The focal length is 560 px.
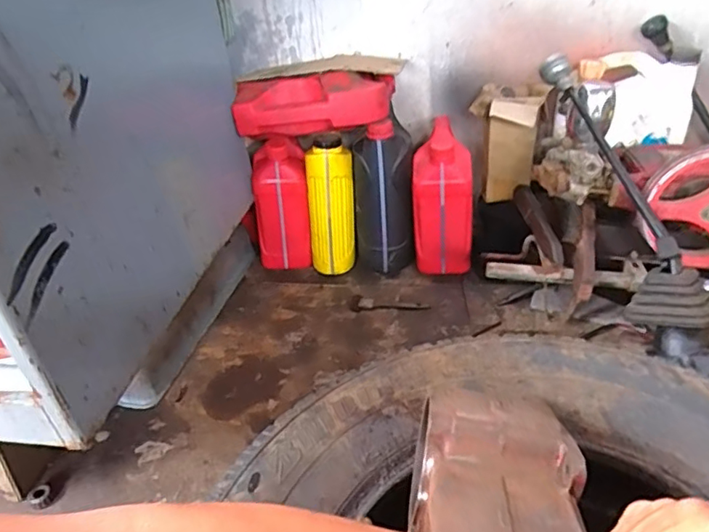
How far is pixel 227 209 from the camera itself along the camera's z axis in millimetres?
1023

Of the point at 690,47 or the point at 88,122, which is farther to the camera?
the point at 690,47

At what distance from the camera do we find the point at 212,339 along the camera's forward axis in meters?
1.042

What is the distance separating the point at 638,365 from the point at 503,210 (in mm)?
851

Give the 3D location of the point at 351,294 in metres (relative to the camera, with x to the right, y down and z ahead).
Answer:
(-0.007, 0.058, 1.125)

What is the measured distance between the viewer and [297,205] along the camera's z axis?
1.123m

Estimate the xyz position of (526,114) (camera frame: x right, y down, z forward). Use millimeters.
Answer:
(314, -277, 1015)

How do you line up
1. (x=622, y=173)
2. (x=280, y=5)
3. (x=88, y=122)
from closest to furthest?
(x=88, y=122)
(x=622, y=173)
(x=280, y=5)

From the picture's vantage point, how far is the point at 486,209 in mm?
1453

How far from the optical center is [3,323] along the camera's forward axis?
0.542 m

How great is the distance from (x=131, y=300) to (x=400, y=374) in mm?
370

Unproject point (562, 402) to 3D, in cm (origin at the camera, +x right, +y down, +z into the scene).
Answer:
(24.5, 16.0, 65.3)

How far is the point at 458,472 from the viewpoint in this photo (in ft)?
1.526

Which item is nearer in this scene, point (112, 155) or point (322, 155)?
point (112, 155)

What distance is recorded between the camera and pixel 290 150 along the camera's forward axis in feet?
3.521

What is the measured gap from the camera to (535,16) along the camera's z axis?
102.5 cm

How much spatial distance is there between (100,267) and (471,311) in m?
0.656

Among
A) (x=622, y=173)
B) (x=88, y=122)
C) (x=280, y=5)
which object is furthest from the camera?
(x=280, y=5)

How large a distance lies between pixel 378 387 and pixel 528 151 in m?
0.621

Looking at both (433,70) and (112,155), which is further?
(433,70)

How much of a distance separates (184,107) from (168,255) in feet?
0.942

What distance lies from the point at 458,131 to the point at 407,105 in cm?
11.8

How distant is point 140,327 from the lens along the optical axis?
72.3 cm
